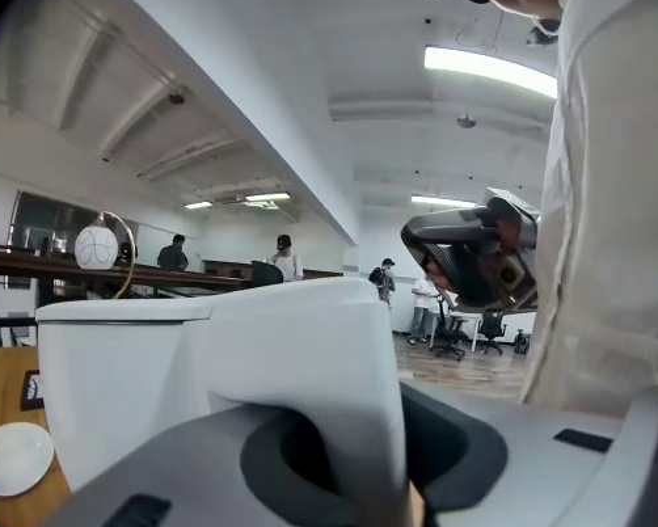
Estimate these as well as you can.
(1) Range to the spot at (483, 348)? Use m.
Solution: 3.360 m
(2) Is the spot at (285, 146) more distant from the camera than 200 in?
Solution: nope
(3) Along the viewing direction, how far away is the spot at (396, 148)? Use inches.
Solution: 118.4 in
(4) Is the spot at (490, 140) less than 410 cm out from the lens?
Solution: yep
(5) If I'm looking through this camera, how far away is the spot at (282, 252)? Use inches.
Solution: 114.7 in
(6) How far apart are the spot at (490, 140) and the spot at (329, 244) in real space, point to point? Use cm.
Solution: 414.2 cm
